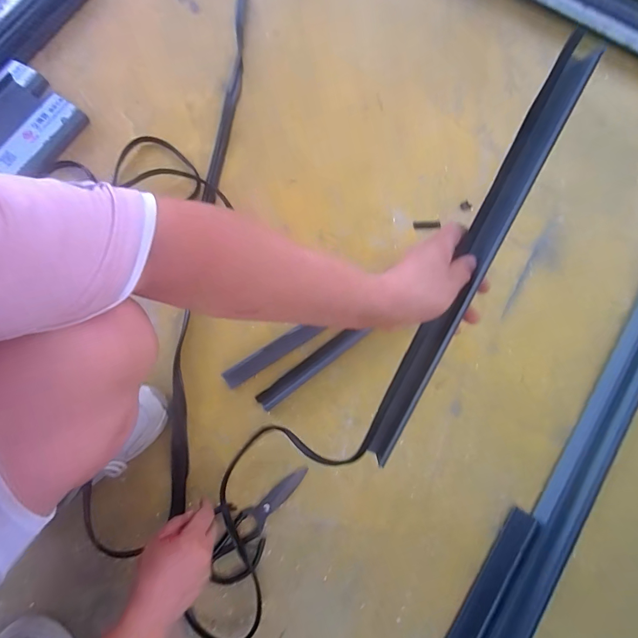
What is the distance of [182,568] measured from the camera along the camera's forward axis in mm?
434

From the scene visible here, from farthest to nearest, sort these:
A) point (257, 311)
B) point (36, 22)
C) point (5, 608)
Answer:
point (36, 22) > point (5, 608) > point (257, 311)

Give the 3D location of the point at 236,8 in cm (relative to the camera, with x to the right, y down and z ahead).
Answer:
(-17.5, -66.2, 80.5)

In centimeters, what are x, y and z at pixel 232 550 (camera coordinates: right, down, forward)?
(-12.9, 34.8, 56.7)

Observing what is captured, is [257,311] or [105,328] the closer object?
[105,328]

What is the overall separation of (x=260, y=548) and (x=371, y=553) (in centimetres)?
16.8

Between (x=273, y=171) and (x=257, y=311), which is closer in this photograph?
(x=257, y=311)

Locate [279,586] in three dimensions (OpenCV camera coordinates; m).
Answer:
(-0.059, 0.397, 0.561)

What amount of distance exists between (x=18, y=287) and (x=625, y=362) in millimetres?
804

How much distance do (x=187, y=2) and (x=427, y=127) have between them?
599 millimetres

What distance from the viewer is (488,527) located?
1.918ft

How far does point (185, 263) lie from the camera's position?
310mm

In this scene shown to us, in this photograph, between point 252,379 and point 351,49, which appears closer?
point 252,379

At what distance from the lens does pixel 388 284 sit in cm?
34.2

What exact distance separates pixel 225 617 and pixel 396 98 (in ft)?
3.172

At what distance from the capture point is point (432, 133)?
763 millimetres

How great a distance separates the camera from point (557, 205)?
28.15 inches

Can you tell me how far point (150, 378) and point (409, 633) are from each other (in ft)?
1.807

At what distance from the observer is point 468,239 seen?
1.287ft

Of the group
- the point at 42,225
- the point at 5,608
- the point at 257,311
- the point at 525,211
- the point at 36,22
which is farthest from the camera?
the point at 36,22

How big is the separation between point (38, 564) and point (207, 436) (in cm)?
30.3

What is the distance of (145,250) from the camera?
0.910 ft

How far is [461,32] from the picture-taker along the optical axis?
0.824m
